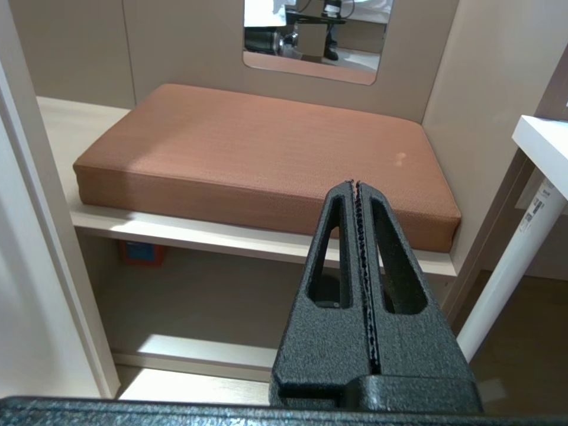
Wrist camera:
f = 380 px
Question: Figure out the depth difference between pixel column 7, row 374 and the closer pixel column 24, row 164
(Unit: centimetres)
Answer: 26.8

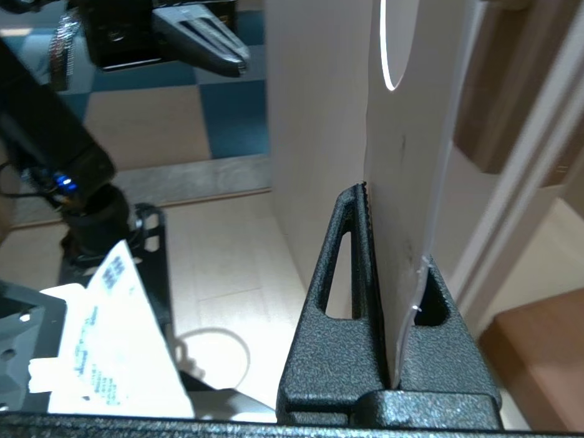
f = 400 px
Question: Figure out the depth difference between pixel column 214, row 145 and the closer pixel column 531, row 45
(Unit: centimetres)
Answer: 132.1

